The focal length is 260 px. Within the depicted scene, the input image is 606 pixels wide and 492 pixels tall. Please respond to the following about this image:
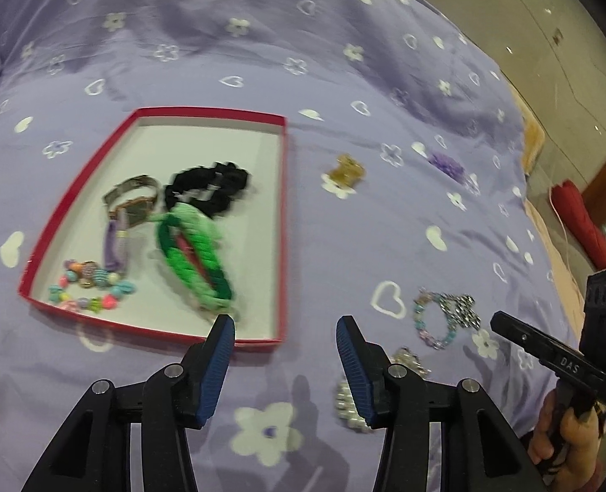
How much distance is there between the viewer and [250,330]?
0.564ft

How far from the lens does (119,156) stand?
0.787 feet

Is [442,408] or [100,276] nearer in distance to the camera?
[442,408]

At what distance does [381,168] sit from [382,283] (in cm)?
19.6

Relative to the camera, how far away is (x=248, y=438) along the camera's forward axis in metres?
0.117

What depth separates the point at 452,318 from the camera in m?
0.236

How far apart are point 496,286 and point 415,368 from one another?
22.7 centimetres

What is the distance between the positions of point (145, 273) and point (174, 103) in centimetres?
27.1

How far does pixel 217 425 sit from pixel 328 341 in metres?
0.099

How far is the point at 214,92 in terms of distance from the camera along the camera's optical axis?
1.090 ft

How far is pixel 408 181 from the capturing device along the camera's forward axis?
365 millimetres

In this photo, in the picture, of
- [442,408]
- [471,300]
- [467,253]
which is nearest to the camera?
[442,408]

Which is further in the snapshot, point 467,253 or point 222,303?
point 467,253

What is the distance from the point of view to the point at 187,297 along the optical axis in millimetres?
175

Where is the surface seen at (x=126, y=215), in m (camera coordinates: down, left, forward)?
(-0.027, 0.148, 0.181)

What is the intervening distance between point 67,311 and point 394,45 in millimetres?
684

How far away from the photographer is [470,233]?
0.351 meters

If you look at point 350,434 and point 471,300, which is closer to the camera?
point 350,434

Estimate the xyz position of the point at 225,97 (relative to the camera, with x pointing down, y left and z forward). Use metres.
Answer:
(-0.228, 0.112, 0.335)

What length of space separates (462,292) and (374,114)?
36.9 cm

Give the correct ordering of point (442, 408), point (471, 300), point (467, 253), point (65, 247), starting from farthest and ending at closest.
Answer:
1. point (467, 253)
2. point (471, 300)
3. point (65, 247)
4. point (442, 408)

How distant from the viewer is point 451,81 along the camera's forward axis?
1.577 feet

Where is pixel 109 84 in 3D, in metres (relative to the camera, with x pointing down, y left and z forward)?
(-0.272, 0.307, 0.271)
